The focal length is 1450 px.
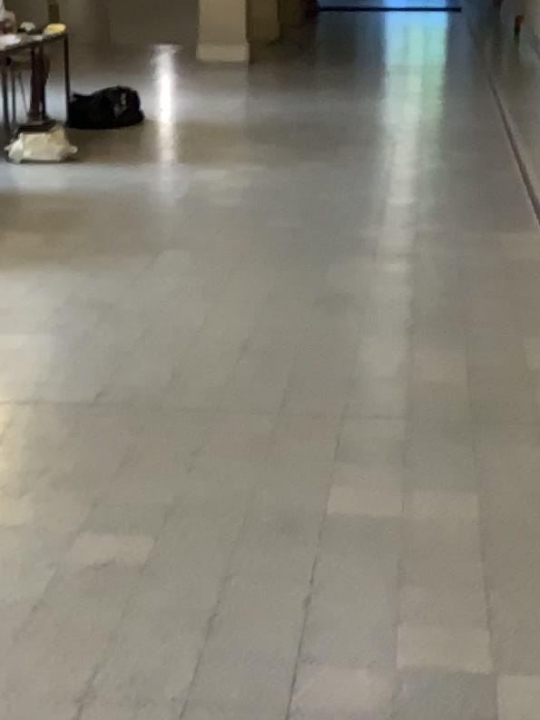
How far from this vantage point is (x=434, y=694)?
9.50ft

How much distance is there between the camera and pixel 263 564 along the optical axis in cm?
351

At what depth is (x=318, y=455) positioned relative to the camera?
13.9ft

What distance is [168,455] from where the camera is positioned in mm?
4236

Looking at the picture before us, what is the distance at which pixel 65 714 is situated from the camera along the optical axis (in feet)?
9.23

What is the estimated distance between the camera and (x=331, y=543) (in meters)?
3.62

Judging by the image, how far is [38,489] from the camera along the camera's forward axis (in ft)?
13.0
